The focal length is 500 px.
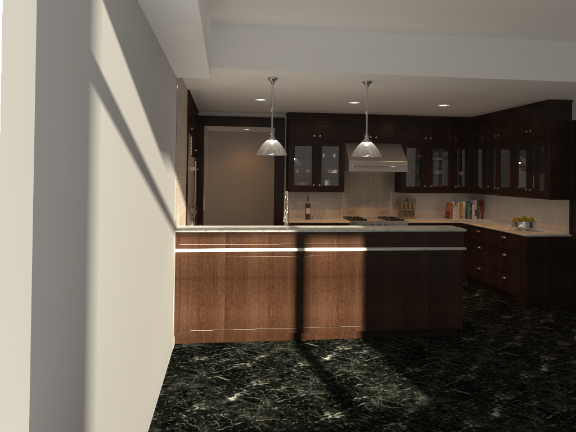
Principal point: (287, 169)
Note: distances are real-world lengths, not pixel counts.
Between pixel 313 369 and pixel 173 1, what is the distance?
10.1 feet

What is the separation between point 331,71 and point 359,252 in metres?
1.77

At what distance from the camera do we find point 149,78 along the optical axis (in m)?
2.95

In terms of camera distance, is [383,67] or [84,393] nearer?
[84,393]

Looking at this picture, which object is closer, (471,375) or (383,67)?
(471,375)

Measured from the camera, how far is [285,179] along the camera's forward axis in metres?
8.09

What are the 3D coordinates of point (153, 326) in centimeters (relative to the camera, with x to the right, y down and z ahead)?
(-89, 104, 328)

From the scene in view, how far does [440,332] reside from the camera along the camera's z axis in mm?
5016

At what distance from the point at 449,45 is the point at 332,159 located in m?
3.30

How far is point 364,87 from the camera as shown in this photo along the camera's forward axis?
217 inches

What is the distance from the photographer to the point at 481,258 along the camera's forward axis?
7210 millimetres

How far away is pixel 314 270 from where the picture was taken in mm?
4789

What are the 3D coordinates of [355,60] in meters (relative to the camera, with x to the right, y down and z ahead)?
(0.65, -1.04, 4.77)

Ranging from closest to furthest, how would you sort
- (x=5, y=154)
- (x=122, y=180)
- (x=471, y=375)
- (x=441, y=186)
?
(x=5, y=154)
(x=122, y=180)
(x=471, y=375)
(x=441, y=186)

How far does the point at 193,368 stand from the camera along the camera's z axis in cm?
411

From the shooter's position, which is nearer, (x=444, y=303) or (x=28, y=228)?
(x=28, y=228)

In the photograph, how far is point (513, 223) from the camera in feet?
21.7

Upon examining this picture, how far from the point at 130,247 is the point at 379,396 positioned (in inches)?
89.0

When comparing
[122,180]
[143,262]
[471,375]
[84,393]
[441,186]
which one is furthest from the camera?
[441,186]

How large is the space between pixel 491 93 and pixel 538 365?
9.91 feet

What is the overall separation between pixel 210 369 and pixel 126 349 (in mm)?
1893

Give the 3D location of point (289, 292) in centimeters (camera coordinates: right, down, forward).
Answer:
(2, 119, 476)

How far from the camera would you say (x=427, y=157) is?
808 cm
